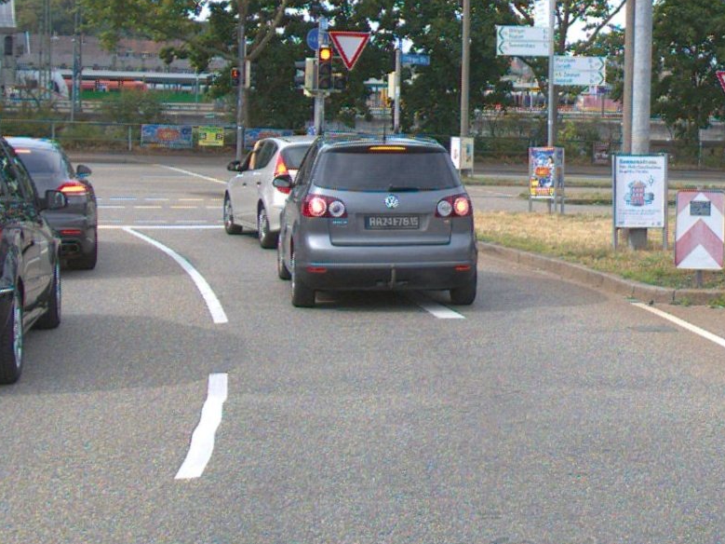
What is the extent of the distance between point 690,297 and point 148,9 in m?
38.2

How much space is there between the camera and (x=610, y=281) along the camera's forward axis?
1583 cm

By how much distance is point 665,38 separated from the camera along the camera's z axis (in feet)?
193

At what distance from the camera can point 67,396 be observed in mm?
9729

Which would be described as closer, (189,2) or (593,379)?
(593,379)

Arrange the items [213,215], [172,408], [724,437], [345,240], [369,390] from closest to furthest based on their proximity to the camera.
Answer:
[724,437] → [172,408] → [369,390] → [345,240] → [213,215]

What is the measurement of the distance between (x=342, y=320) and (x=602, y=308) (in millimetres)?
2498

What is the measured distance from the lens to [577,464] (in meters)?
7.49

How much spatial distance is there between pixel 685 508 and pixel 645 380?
12.0 feet

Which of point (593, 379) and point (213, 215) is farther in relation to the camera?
point (213, 215)

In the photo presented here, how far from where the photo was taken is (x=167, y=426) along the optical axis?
346 inches

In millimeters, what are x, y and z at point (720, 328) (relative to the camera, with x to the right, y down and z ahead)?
(3067, 477, 12720)

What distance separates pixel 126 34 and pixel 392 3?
31.4ft

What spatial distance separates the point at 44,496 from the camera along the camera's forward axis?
23.5 ft

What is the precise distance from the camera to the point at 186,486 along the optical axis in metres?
7.18

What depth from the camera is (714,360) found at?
10973 millimetres

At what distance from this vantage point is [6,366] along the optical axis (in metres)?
9.77

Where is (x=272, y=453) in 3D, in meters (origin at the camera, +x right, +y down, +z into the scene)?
(-0.45, 0.88, 7.89)

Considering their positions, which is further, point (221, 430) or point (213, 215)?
point (213, 215)

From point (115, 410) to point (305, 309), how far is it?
505 centimetres

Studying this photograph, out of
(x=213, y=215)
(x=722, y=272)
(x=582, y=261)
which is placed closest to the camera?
(x=722, y=272)

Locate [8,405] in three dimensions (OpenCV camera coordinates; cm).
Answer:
(-212, 76, 953)

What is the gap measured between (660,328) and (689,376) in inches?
98.3
